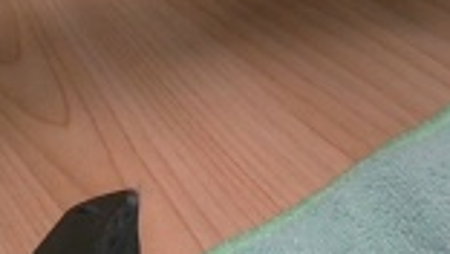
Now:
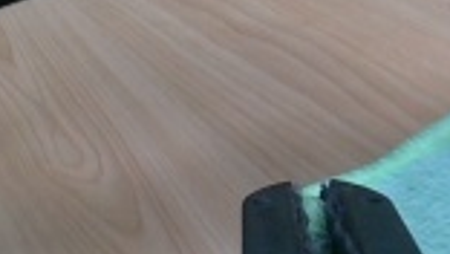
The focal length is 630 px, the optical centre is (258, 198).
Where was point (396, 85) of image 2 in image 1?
out of view
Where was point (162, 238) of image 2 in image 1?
[41, 66]
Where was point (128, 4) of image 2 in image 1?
out of view
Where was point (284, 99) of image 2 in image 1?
out of view
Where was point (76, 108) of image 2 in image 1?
out of view
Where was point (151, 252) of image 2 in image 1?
[27, 81]
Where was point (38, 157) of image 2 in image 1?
out of view
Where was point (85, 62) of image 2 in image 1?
out of view
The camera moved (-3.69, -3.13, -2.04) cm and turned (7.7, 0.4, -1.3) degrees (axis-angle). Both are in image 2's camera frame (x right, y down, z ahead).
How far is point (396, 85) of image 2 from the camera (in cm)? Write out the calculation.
In image 1: out of view, so can't triangulate
Depth by eye ≈ 28.6 cm
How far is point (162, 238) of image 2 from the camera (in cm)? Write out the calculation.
In image 1: (41, 66)
Lens distortion: small
With the camera's turn undone = (41, 66) rotated by (-7.7, -0.4, 1.3) degrees = (42, 147)
Parallax in x = 42 − 162 = -120 px
Pixels from centre = 42 − 258 = -216 px
Depth = (focal length × move right − pixels from centre × move ahead) ÷ parallax = (630 × (-3.69) − (-216) × (-2.04)) ÷ (-120) = (-2324.7 − 440.64) ÷ (-120) = -2765.34 ÷ (-120) = 23.0 cm
